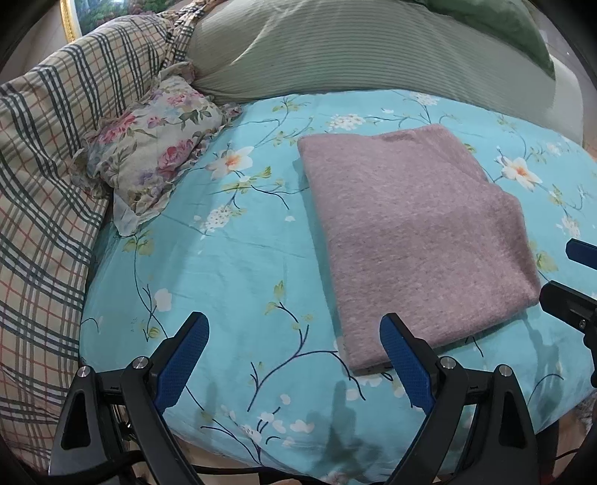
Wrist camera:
Depth reading at the spot at pixel column 308, row 168 in cm? Answer: Estimated at 28.4 centimeters.
Depth reading at the spot at pixel column 181, row 343 in cm? Answer: Estimated at 8.4 centimeters.
Depth reading at the spot at pixel column 411, row 149 in cm? Answer: Estimated at 27.7 centimeters.
Depth reading at the spot at pixel column 383, row 280 in cm? Answer: Estimated at 18.1 centimeters.
Depth reading at the spot at pixel column 299, row 239 in cm? Answer: Estimated at 26.2 centimeters.
Depth reading at the spot at pixel column 388, row 116 in cm? Answer: Estimated at 39.4 centimeters.
Give me the direct distance from the spot at pixel column 383, row 280 to the spot at pixel column 388, row 116. Answer in cm. Answer: The distance is about 39.0 centimeters.
If I'm looking through this camera, how far away is the spot at pixel column 282, row 406 in cm? Answer: It's 15.4 centimeters away.
